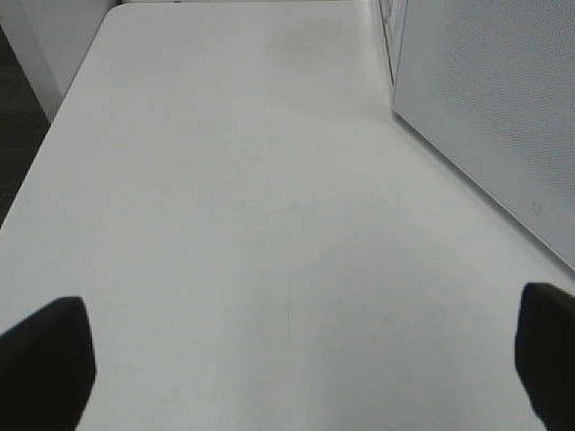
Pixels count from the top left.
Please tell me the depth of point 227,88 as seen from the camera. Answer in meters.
0.586 m
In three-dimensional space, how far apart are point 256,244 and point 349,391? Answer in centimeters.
14.1 cm
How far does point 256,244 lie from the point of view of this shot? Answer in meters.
0.446 m
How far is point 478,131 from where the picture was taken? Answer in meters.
0.441 m
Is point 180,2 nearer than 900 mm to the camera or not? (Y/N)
Y
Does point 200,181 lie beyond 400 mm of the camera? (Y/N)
Y
